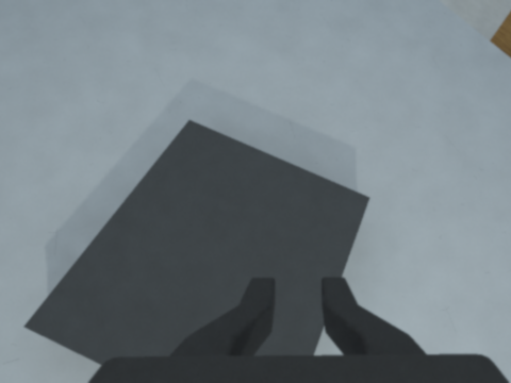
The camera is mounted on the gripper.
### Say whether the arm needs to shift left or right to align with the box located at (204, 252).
Left

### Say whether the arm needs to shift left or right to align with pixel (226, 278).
Left

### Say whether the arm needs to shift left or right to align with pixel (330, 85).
Right

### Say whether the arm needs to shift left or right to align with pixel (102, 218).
Left

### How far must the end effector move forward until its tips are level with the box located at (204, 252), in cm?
Approximately 16.1 centimeters

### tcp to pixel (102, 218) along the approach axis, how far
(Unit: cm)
Approximately 21.2 centimeters

